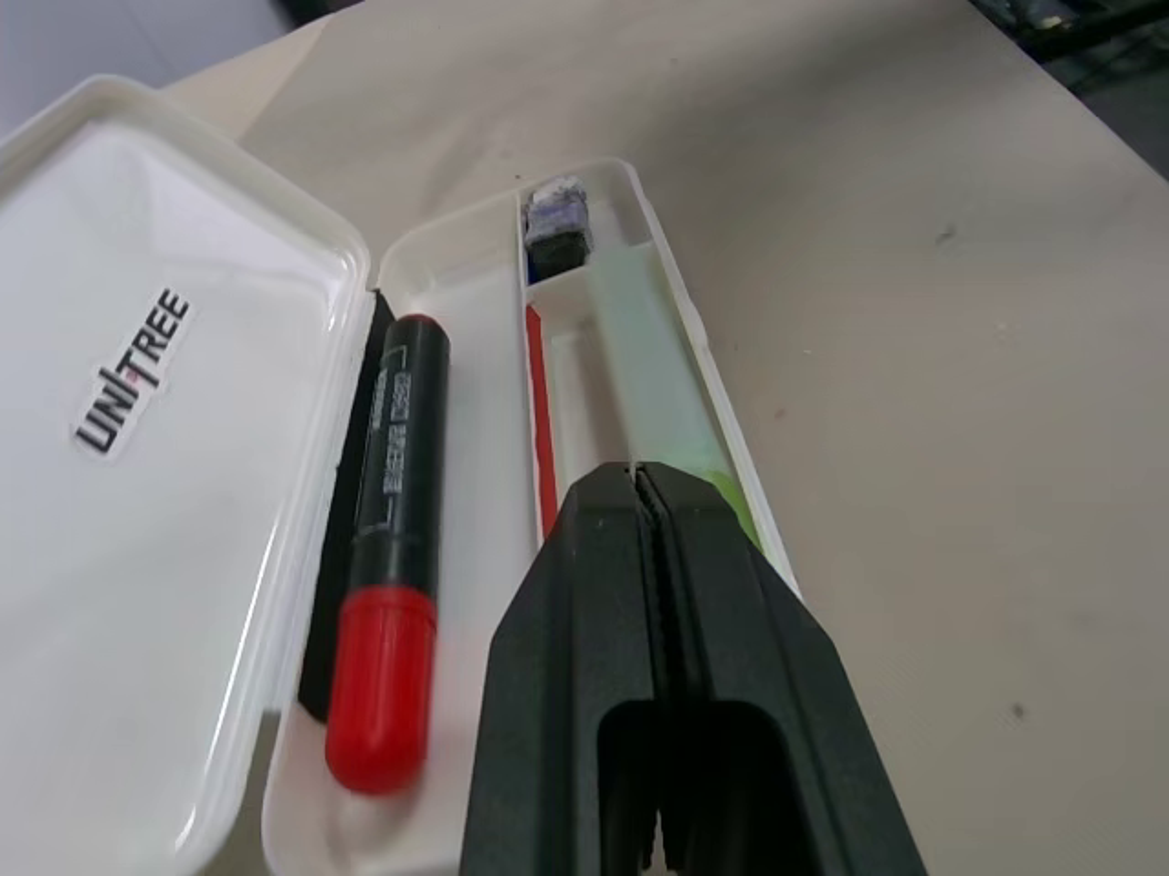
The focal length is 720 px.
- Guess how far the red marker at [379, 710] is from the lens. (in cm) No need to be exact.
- Approximately 13 cm
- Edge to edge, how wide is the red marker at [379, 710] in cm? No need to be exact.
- Approximately 2 cm
